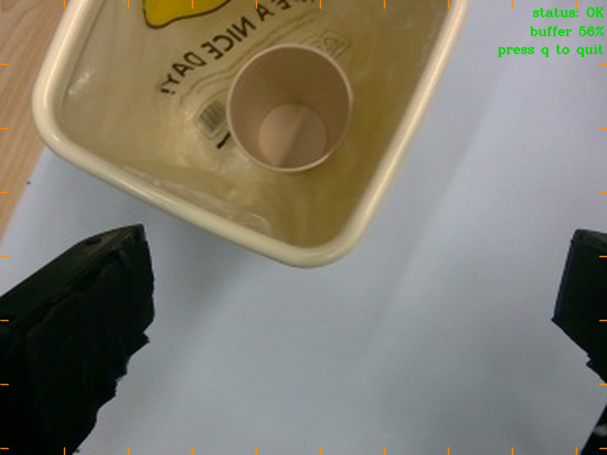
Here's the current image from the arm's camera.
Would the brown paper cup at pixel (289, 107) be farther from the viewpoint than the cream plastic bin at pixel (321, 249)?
yes
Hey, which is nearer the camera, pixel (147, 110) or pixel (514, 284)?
Should be pixel (147, 110).
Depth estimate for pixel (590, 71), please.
31.5 cm.
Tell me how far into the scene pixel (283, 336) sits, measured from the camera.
Depth: 33.0 cm.
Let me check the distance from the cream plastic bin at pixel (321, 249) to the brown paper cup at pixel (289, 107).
About 17.4 cm.
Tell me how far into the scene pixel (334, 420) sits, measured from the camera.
Depth: 33.2 cm.
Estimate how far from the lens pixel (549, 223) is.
I'd estimate 32.1 cm.
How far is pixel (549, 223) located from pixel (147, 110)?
Around 31.1 cm, point to point.
